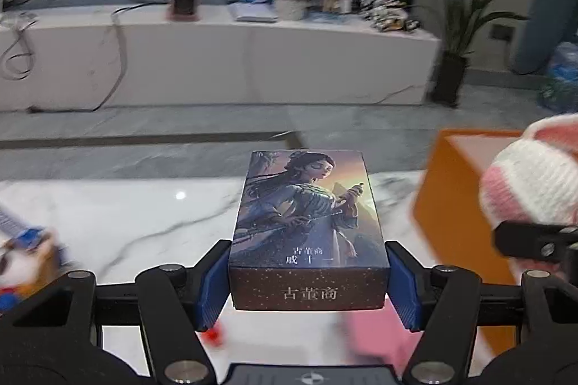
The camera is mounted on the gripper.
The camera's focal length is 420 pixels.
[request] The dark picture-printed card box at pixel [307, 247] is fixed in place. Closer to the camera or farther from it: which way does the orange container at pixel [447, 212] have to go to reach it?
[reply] Closer
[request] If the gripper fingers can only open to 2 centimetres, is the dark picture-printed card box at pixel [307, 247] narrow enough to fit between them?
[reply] No
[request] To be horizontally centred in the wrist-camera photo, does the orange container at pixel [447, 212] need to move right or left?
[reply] Left
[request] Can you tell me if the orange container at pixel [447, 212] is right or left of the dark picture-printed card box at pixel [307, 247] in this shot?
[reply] Right
